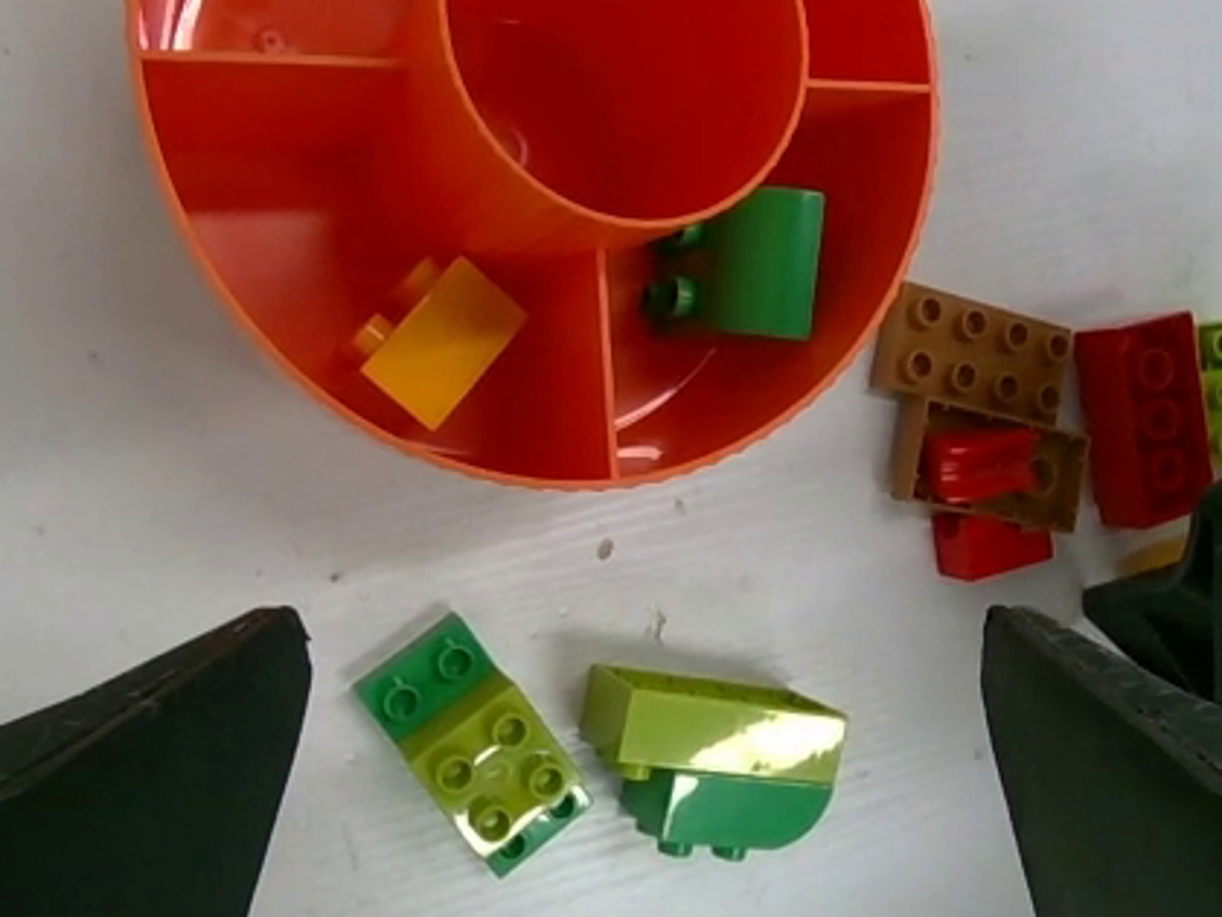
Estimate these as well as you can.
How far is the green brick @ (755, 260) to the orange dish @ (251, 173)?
111mm

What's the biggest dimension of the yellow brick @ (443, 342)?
31mm

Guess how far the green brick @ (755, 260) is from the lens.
241mm

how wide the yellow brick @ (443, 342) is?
19mm

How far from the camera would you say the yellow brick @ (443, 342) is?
229mm

